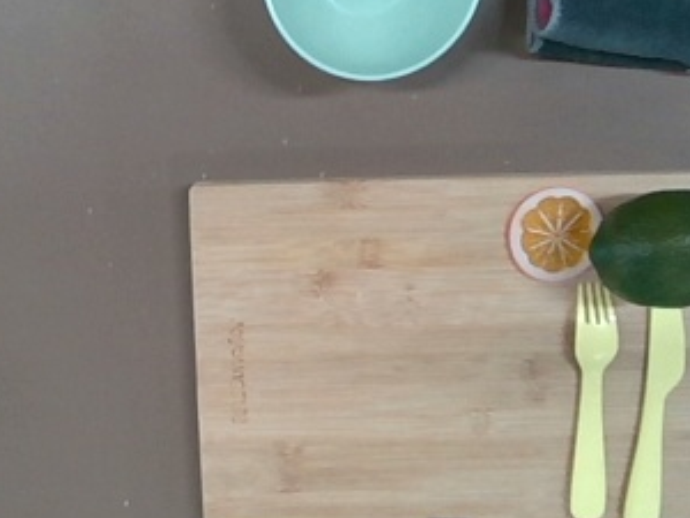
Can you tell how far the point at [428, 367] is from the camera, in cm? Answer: 57.8
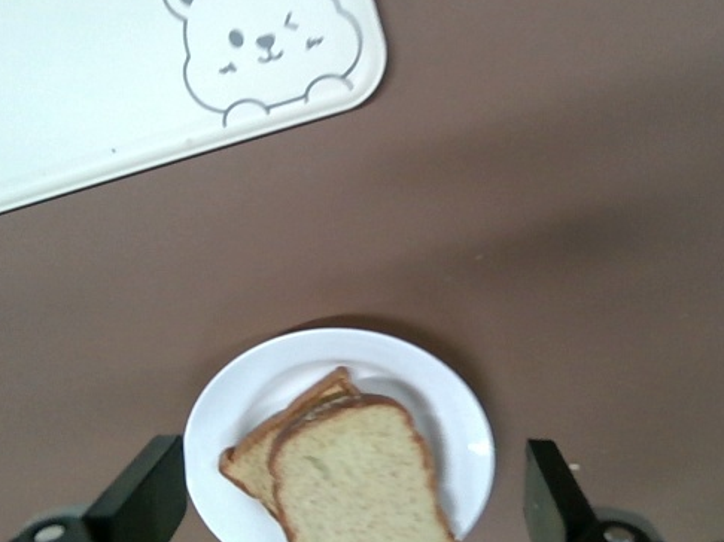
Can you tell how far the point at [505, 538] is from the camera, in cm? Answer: 48.5
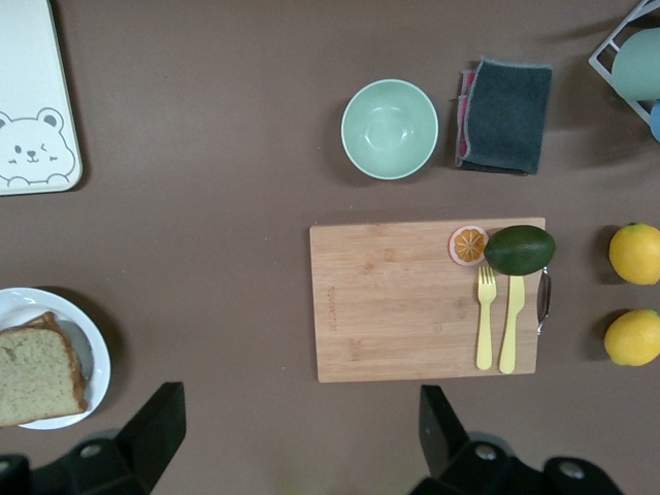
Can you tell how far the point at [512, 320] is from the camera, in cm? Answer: 58.2
